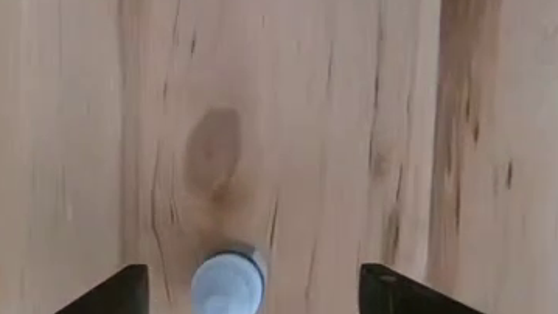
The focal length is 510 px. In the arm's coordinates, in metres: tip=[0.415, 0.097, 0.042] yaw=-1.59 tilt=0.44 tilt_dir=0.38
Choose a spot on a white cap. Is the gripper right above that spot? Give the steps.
White cap: pixel (229, 279)
Going straight down, the gripper lands at: (268, 272)
Error right in the picture ≈ -0.009 m
Error up in the picture ≈ -0.001 m
Picture right, in the arm's axes = (cos(yaw), sin(yaw)) = (cos(-1.59), sin(-1.59)) = (-0.019, -1.000)
Picture up, in the arm's axes = (-sin(yaw), cos(yaw)) = (1.000, -0.019)
Move = error right * picture right + error up * picture up = -0.009 * (-0.019, -1.000) + (-0.001) * (1.000, -0.019) = (-0.001, 0.009) m
Goal = tip + move = (0.415, 0.097) + (-0.001, 0.009) = (0.414, 0.106) m
Length of the move = sqrt((-0.001)^2 + 0.009^2) = 0.009 m
Lined up (within 0.02 m)? 0.009 < 0.02, so yes
